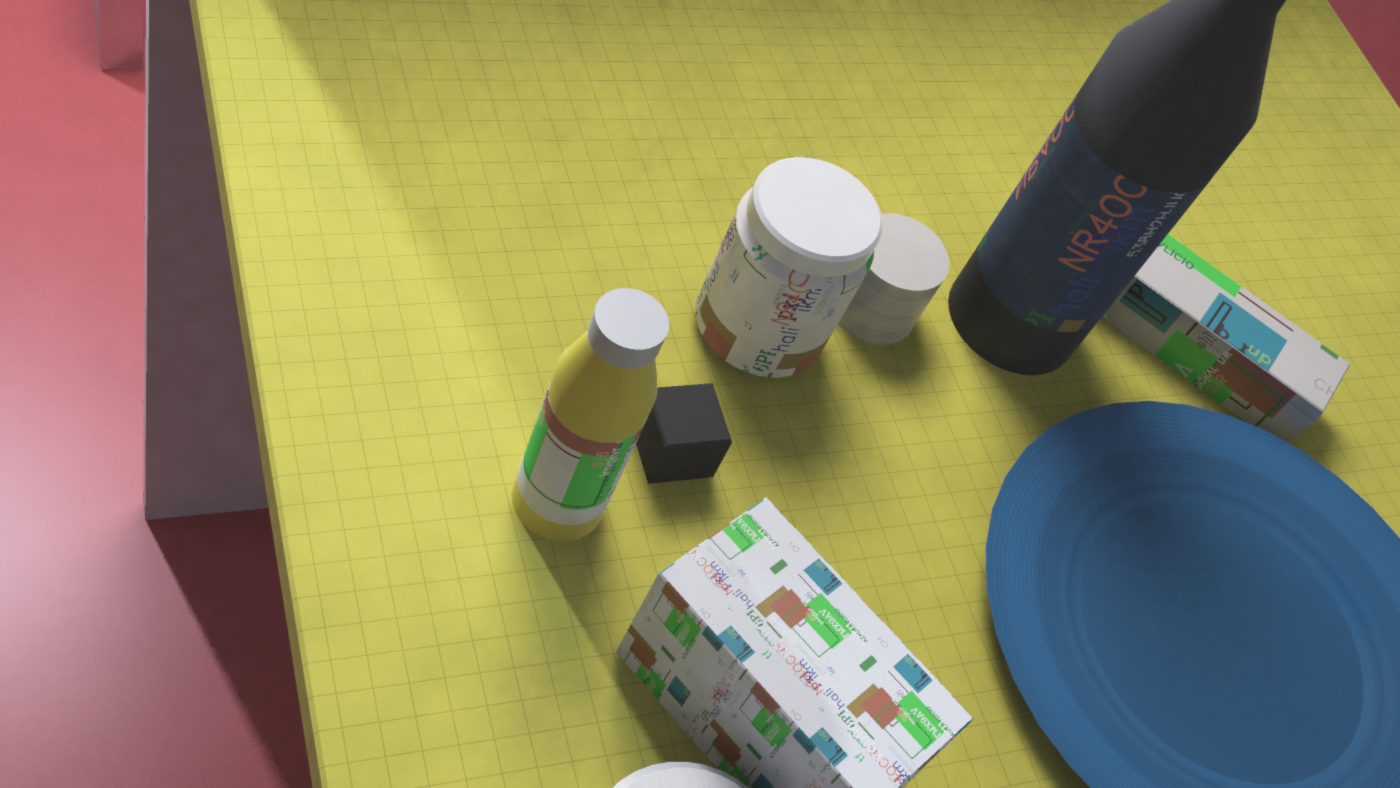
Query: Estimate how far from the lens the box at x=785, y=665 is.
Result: Roughly 0.625 m.
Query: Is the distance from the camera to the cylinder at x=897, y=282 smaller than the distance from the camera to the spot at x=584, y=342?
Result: No.
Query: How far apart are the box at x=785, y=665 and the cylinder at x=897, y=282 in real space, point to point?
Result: Roughly 0.250 m.
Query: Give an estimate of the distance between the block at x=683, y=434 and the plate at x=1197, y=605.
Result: Roughly 0.280 m.
